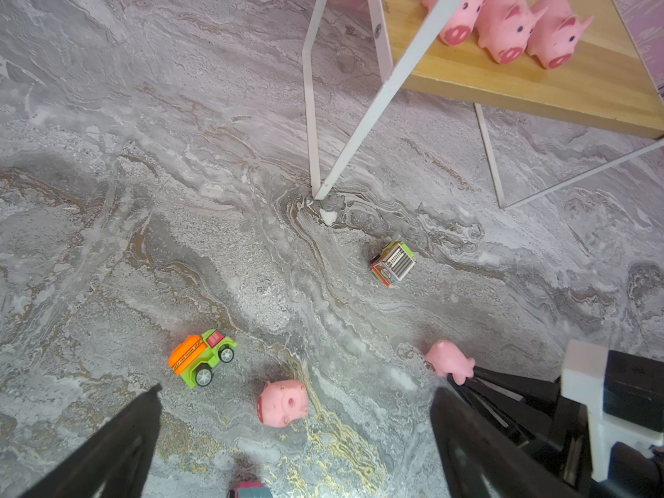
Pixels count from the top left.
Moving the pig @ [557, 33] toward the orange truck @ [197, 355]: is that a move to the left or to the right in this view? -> Left
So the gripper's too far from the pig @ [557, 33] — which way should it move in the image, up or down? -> Up
